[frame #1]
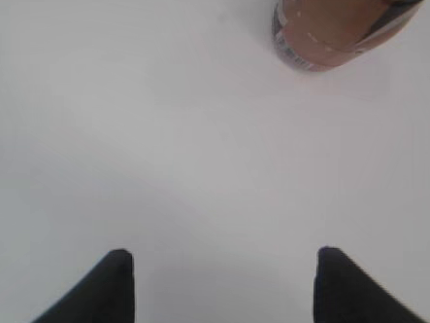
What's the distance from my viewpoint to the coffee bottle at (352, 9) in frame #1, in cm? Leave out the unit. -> 21.3
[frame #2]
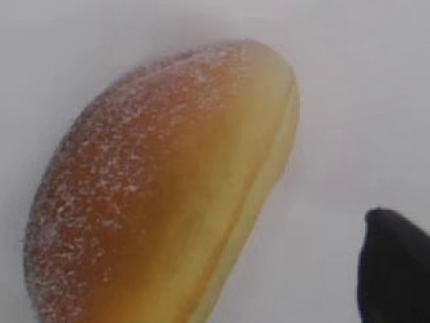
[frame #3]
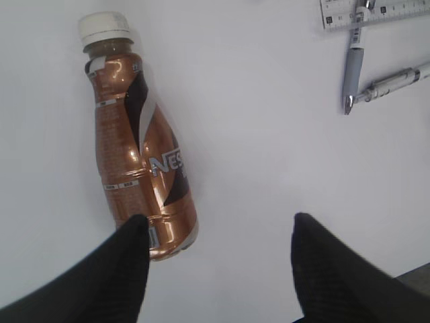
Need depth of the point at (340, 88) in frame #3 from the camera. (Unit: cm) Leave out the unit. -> 28.8
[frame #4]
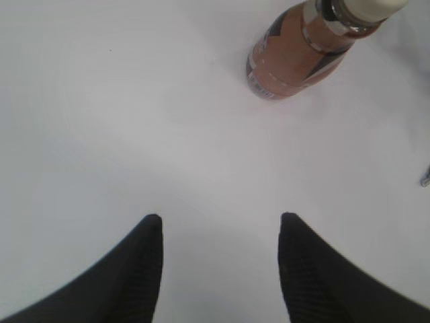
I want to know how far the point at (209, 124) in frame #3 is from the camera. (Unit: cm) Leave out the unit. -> 27.0
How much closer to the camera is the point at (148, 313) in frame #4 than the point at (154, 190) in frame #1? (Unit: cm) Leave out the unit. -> 18.6
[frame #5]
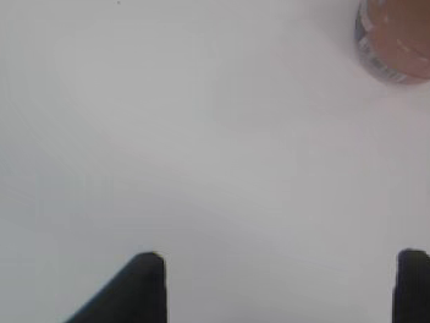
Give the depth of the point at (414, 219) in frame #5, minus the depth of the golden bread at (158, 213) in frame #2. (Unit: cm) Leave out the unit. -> 13.3
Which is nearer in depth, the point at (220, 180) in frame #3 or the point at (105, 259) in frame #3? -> point at (105, 259) in frame #3
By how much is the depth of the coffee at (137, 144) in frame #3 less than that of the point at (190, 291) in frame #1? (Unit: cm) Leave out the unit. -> 8.1
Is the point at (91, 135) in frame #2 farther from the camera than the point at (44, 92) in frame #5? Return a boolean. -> false
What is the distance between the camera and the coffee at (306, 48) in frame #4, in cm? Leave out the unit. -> 20.9
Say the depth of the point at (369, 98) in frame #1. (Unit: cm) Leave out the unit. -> 31.2
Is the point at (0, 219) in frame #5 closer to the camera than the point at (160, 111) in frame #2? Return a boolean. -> false
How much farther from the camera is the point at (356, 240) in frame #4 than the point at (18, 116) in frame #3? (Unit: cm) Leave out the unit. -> 7.7
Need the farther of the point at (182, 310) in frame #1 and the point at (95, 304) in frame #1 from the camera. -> point at (182, 310) in frame #1
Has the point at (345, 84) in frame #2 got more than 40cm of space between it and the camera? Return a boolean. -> false
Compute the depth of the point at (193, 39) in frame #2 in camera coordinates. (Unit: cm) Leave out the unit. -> 21.8
